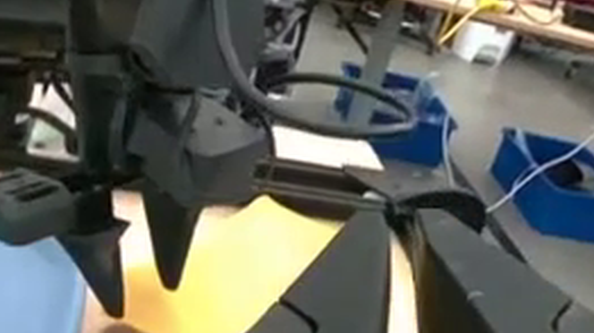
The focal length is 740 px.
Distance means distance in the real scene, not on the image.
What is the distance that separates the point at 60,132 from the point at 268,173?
184mm

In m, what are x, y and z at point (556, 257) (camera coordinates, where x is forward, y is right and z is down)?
(2.608, 0.929, 0.322)

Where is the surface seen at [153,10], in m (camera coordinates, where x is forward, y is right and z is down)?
(0.305, -0.060, -0.066)

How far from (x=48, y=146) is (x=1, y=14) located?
0.124 meters

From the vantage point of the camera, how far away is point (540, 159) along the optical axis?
9.925ft

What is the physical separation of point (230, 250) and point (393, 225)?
18.1 cm

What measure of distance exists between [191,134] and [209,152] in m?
0.015

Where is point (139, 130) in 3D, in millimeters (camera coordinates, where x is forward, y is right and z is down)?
(383, -82, -19)

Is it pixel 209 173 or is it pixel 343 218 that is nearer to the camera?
pixel 209 173

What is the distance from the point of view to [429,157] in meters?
2.928

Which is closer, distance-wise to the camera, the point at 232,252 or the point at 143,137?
the point at 143,137

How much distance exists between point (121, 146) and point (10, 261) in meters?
0.167

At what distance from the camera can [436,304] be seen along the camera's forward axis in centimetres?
8.7

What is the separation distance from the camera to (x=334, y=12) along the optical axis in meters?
4.842

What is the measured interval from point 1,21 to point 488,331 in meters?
0.537

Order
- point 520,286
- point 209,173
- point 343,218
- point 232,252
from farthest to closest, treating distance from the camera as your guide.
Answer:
1. point 343,218
2. point 232,252
3. point 209,173
4. point 520,286

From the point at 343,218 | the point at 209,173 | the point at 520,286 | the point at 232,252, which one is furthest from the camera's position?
the point at 343,218

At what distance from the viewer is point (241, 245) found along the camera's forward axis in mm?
566

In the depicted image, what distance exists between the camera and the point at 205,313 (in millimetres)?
478

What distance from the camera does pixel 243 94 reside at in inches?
13.11

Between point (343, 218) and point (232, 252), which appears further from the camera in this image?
point (343, 218)

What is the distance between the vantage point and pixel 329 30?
4.391 metres

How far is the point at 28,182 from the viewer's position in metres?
0.371
